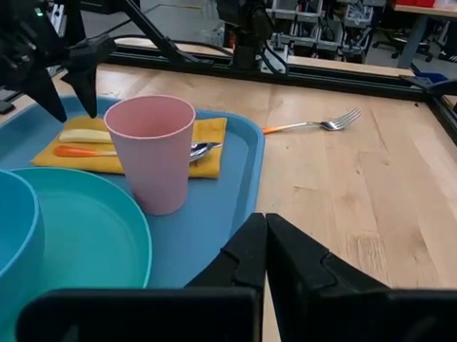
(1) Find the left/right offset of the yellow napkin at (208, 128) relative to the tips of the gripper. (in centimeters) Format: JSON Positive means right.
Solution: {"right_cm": -4.5}
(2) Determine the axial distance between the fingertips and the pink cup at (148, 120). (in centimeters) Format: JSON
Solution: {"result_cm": 22.0}
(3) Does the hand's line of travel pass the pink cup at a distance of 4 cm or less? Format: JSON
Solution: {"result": false}
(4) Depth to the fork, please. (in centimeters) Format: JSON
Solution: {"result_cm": 51.1}
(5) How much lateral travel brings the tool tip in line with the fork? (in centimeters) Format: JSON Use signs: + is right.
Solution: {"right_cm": 16.4}
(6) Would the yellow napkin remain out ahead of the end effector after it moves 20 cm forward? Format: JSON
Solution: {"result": true}
